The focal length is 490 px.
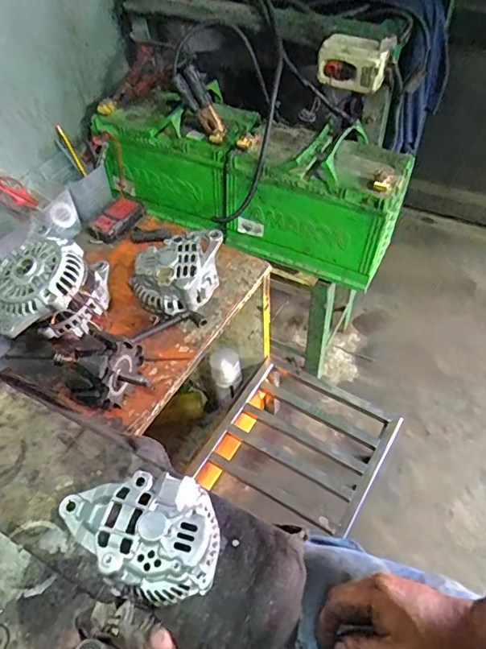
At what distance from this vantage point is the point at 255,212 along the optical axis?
92.4 centimetres

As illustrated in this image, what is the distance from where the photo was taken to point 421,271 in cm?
148.9

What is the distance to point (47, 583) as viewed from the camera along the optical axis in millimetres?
498

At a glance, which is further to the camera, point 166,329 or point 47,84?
point 47,84

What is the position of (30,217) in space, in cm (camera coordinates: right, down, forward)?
(-37.3, -18.7, 85.4)

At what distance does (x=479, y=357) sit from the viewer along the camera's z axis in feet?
4.193

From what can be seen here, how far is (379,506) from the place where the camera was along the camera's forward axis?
42.92 inches

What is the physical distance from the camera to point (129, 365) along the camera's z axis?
679 mm

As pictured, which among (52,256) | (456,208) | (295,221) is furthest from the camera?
(456,208)

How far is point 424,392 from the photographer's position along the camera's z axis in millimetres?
1229

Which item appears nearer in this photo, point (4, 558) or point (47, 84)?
point (4, 558)

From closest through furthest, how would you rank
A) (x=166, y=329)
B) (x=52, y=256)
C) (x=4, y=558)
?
1. (x=4, y=558)
2. (x=52, y=256)
3. (x=166, y=329)

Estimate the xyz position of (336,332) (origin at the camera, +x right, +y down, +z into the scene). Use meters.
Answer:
(0.259, 0.023, 1.344)

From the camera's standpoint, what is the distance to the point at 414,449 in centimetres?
113.6

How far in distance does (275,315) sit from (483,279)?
643mm

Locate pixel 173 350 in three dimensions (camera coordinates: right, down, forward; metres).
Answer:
(-0.109, 0.041, 0.761)

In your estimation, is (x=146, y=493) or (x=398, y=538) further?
(x=398, y=538)

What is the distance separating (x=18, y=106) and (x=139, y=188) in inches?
10.40

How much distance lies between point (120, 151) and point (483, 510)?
41.89 inches

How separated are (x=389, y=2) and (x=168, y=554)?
2.909 ft

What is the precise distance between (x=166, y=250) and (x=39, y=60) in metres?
0.425

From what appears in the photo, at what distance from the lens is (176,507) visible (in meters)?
0.479

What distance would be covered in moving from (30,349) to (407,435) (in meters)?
0.851
